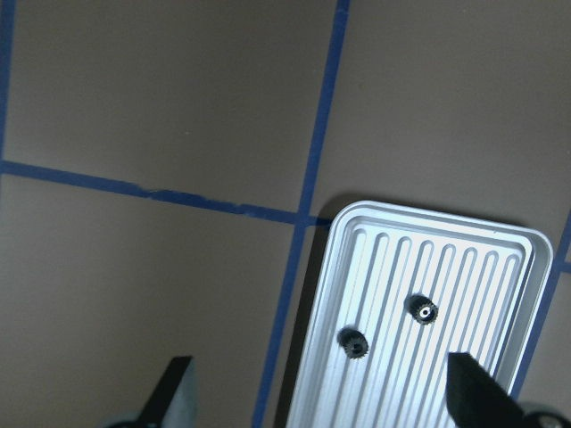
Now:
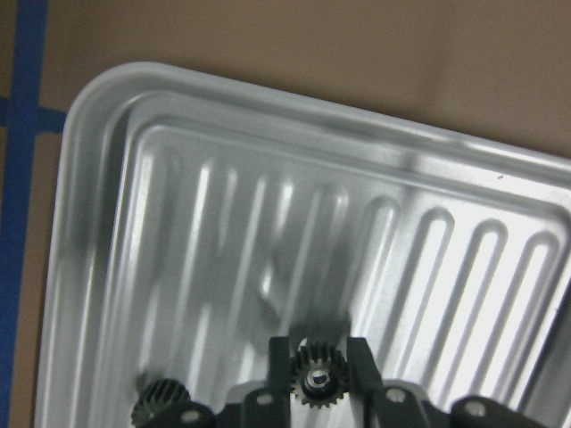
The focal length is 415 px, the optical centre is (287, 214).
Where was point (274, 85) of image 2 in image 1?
[405, 202]
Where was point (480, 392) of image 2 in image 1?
[490, 325]
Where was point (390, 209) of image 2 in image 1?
[451, 249]
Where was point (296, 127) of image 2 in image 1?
[414, 218]
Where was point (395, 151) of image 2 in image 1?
[454, 225]
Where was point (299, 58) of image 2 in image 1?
[416, 191]
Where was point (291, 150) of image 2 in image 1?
[412, 227]
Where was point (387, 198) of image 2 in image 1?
[451, 244]
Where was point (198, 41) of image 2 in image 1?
[376, 186]
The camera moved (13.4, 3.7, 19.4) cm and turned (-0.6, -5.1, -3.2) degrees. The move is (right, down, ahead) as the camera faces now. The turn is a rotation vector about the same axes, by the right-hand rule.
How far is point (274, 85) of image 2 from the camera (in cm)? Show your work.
In image 1: (405, 202)
Lens distortion: small
Without the rotation = (405, 202) rotated by (0.6, 5.1, 3.2) degrees = (447, 205)
Disparity in x = 447 - 274 = 173 px
Pixels from centre = 447 - 287 = 160 px
Depth = (focal length * move right - pixels from centre * move ahead) / disparity = (415 * 13.4 - 160 * 19.4) / 173 = (5561 - 3104) / 173 = 2457 / 173 = 14.2 cm
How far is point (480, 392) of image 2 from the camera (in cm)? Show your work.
In image 1: (490, 325)
Lens distortion: small
Without the rotation = (490, 325) rotated by (0.6, 5.1, 3.2) degrees = (530, 338)
Disparity in y = 338 - 392 = -54 px
Pixels from centre = 338 - 214 = 124 px
Depth = (focal length * move down - pixels from centre * move ahead) / disparity = (415 * 3.7 - 124 * 19.4) / (-54) = (1535.5 - 2405.6) / (-54) = -870.1 / (-54) = 16.1 cm
